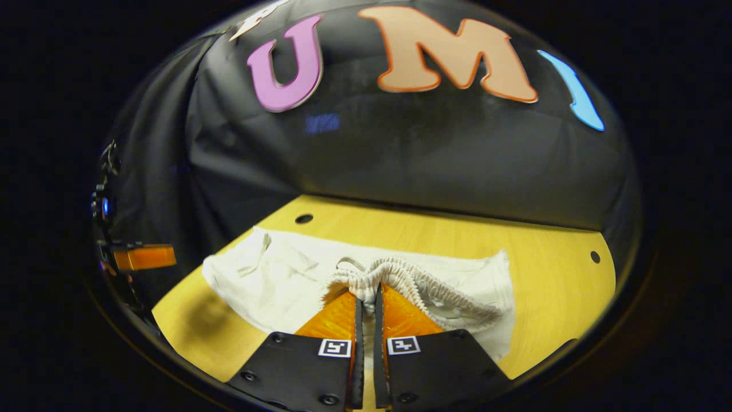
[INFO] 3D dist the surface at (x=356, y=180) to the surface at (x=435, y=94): 33.8 cm.
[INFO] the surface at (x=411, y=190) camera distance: 48.2 cm.
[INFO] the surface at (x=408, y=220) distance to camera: 46.7 cm.
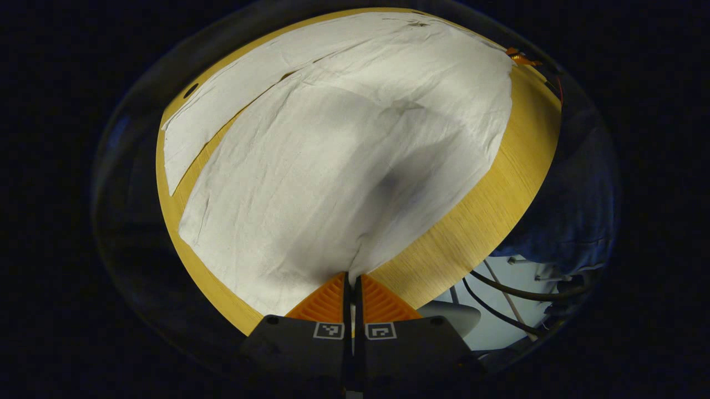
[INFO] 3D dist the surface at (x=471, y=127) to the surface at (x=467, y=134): 1.2 cm.
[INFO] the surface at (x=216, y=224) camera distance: 14.5 cm.
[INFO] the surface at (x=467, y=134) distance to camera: 12.5 cm.
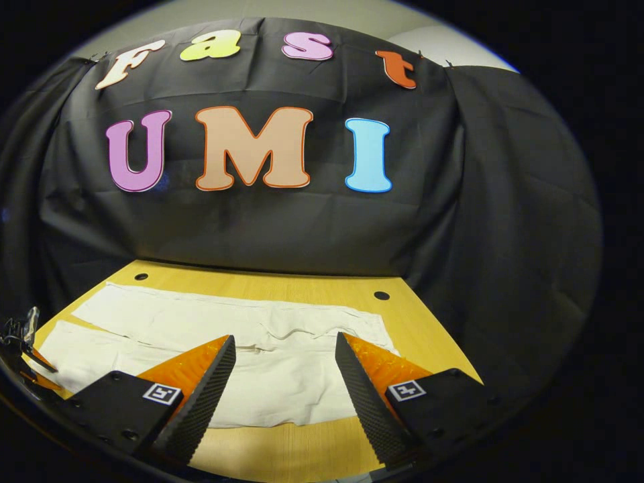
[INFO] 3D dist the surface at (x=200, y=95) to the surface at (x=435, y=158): 81.3 cm.
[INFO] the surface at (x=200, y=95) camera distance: 41.6 cm.
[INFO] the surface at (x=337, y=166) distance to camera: 60.6 cm.
